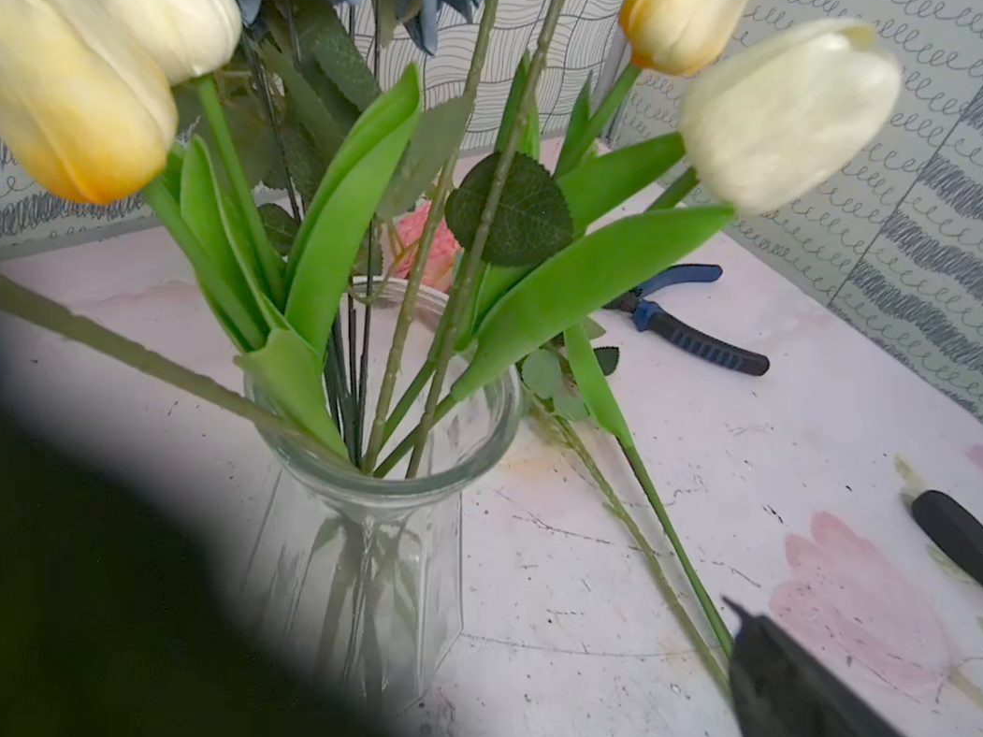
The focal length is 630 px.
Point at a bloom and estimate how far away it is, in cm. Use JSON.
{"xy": [780, 114], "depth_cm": 13.6}
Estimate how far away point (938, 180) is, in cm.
56.2
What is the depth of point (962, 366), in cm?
58.4
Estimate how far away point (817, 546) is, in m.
0.408
